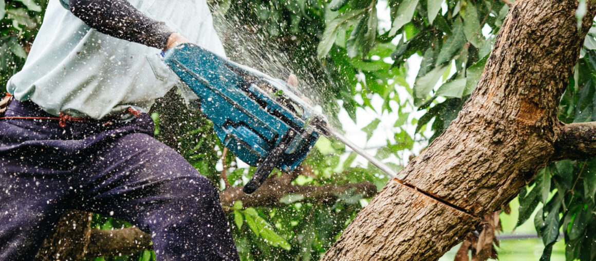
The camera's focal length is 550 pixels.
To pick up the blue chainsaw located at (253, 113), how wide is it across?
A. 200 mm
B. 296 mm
A.
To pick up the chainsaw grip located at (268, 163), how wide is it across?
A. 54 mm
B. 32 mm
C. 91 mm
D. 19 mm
B.
